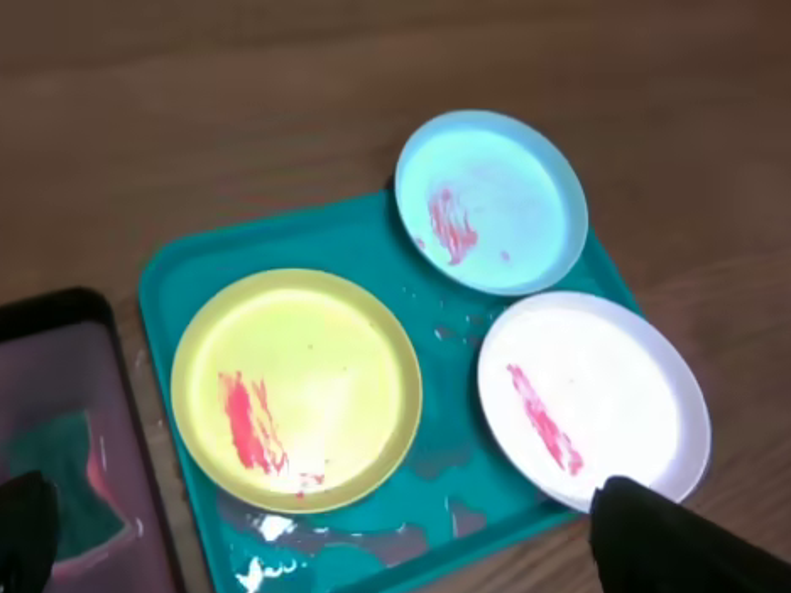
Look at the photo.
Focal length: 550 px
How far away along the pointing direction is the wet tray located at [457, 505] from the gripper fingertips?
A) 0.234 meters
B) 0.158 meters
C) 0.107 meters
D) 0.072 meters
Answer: A
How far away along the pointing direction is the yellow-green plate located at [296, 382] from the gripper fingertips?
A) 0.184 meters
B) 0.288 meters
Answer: B
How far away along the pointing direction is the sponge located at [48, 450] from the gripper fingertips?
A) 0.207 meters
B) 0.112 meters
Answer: A
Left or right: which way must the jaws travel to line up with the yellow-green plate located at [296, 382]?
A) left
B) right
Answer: A
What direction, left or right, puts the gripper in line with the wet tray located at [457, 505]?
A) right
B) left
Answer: A
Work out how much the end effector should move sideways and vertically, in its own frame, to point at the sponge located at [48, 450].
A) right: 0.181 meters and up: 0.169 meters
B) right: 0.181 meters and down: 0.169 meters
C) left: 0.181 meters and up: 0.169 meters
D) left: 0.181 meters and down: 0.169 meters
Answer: D
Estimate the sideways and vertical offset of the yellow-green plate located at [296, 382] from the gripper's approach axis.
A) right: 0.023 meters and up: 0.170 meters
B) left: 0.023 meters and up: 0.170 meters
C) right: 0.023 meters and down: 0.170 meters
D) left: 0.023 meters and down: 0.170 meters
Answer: D
